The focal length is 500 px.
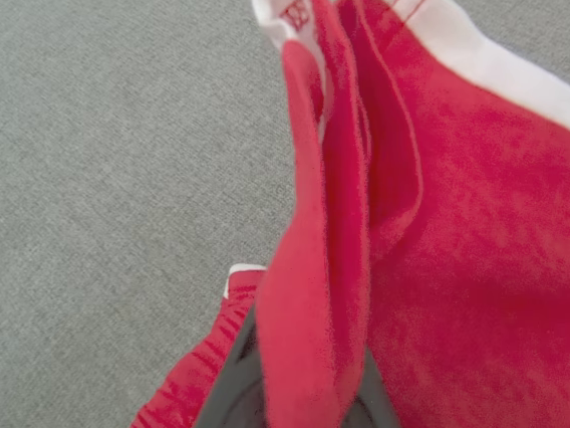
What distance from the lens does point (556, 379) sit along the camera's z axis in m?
0.13

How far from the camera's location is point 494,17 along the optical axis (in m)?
0.21

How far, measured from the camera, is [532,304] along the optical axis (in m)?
0.14

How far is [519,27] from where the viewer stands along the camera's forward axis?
200 millimetres

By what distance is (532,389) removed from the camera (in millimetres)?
130

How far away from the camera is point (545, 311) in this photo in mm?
138
